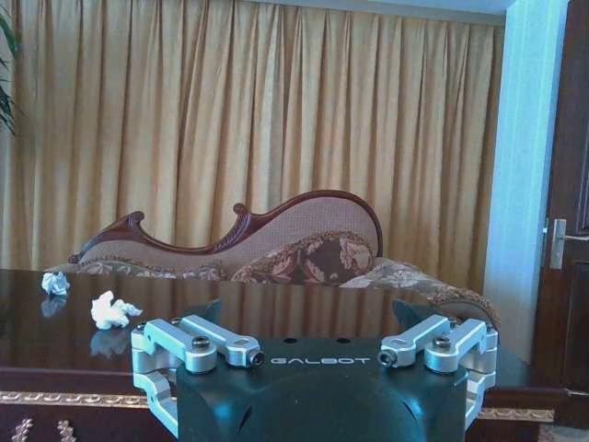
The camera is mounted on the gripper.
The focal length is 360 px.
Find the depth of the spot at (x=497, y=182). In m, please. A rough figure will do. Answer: Close to 2.17 m.
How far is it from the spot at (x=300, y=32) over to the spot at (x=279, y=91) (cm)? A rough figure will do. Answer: roughly 44 cm
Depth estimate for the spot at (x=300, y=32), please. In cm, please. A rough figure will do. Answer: Estimated at 250 cm.
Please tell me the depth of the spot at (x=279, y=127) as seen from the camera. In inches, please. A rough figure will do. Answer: Close to 99 in.
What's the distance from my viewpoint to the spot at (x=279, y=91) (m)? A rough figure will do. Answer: I'd estimate 2.49 m.
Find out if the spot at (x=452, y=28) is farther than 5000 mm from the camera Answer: No.
